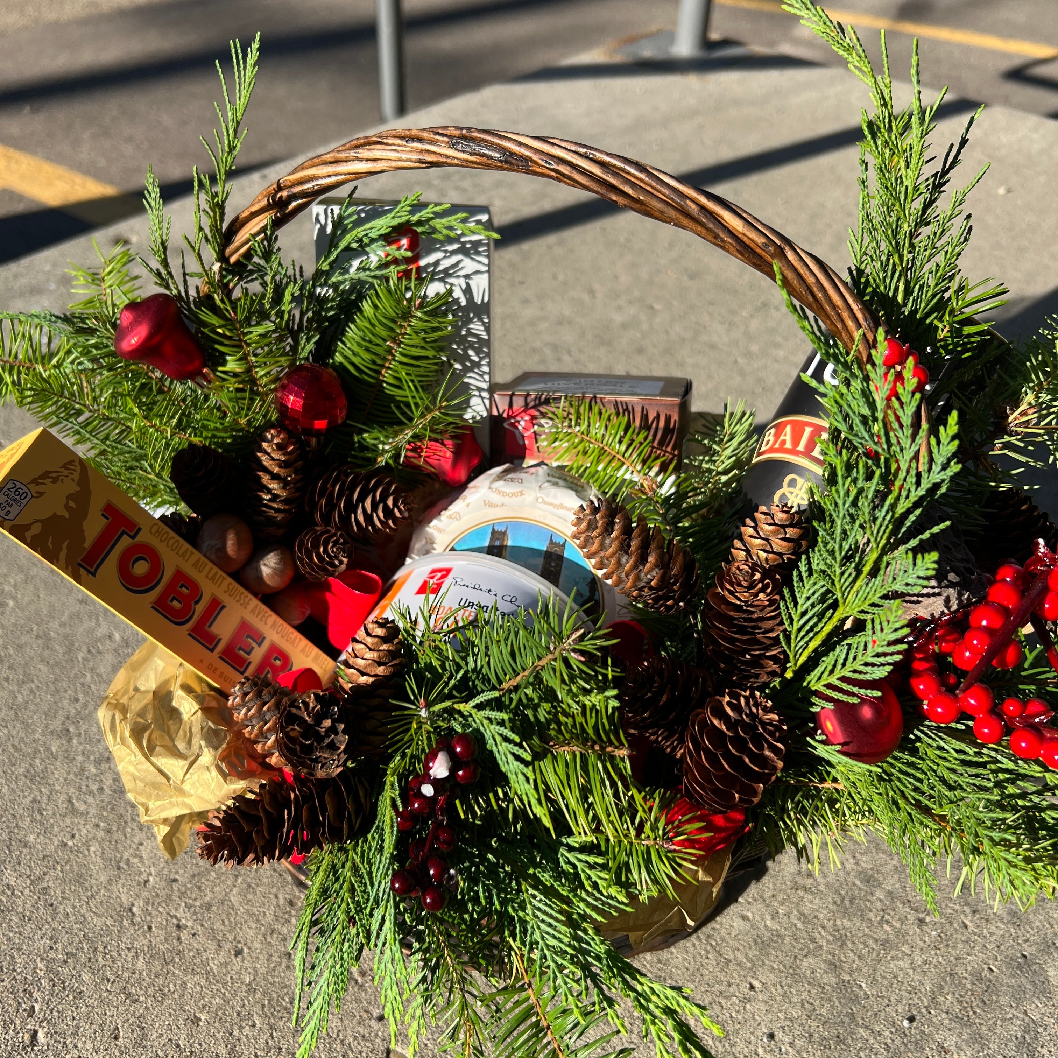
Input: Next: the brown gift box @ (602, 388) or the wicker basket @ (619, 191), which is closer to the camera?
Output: the wicker basket
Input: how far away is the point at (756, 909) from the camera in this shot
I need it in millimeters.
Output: 812 mm
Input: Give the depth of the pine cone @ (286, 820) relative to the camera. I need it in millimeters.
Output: 643 mm
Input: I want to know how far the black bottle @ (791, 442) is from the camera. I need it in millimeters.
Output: 771 mm
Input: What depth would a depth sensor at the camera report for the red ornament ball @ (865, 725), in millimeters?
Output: 634 mm
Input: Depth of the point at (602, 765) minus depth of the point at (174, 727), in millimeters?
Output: -99 mm
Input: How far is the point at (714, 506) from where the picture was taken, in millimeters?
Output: 758 mm
